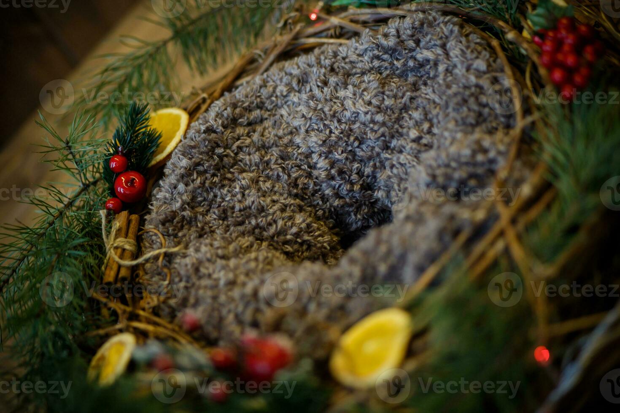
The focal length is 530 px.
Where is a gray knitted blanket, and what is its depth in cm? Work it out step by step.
Pixel: (329, 181)
Edge pixels: (163, 310), (493, 55)
Size in pixels = sqrt((493 - 163)**2 + (310 - 55)**2) = 417 px
True size ~ 39.7 cm
Distance = focal length * true size / size in pixels = 530 * 39.7 / 417 = 50.5 cm
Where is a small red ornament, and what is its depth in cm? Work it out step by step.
Pixel: (264, 358)
Edge pixels: (243, 360), (291, 355)
Size in pixels = sqrt((291 - 243)**2 + (360 - 355)**2) = 48 px
True size ~ 3.4 cm
Distance = focal length * true size / size in pixels = 530 * 3.4 / 48 = 37.5 cm
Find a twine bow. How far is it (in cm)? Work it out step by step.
Pixel: (126, 246)
Edge pixels: (101, 234), (181, 250)
Size in pixels = sqrt((181 - 101)**2 + (250 - 234)**2) = 82 px
True size ~ 7.6 cm
Distance = focal length * true size / size in pixels = 530 * 7.6 / 82 = 49.1 cm
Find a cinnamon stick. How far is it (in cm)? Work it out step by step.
Pixel: (117, 250)
Edge pixels: (108, 285), (125, 210)
Size in pixels = sqrt((125 - 108)**2 + (285 - 210)**2) = 77 px
True size ~ 7.0 cm
Distance = focal length * true size / size in pixels = 530 * 7.0 / 77 = 48.2 cm
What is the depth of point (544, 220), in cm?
37.6
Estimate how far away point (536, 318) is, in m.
0.364
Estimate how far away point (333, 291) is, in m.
0.406
